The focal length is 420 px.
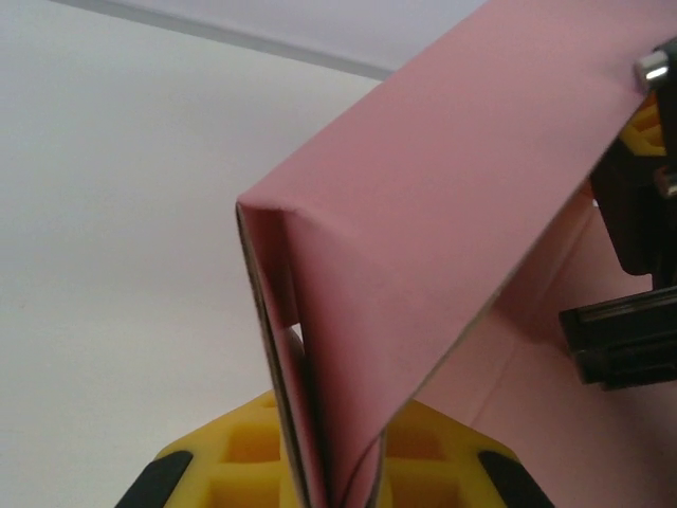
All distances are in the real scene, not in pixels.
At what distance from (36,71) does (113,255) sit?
0.588ft

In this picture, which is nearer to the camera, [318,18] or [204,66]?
[204,66]

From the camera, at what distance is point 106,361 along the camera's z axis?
0.862ft

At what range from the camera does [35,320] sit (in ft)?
0.85

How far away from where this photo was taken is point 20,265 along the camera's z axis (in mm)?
270

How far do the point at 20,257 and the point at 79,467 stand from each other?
14.0cm

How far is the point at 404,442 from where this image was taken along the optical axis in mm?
71

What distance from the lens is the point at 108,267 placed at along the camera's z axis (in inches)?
11.37

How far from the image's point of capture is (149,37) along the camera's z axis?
0.39 metres

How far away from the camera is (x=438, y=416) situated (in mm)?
76

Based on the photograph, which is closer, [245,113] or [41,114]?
[41,114]

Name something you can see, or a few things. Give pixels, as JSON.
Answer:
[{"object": "paper box", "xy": [455, 201]}]

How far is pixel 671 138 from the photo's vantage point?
0.12 metres

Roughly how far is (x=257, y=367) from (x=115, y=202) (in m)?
0.16

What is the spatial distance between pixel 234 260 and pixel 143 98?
0.17 m

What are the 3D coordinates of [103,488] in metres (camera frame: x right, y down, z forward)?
(-0.132, 0.134, 0.234)

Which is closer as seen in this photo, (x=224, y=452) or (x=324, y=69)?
(x=224, y=452)

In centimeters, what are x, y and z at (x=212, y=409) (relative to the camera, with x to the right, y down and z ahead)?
(-8.1, 10.2, 27.1)
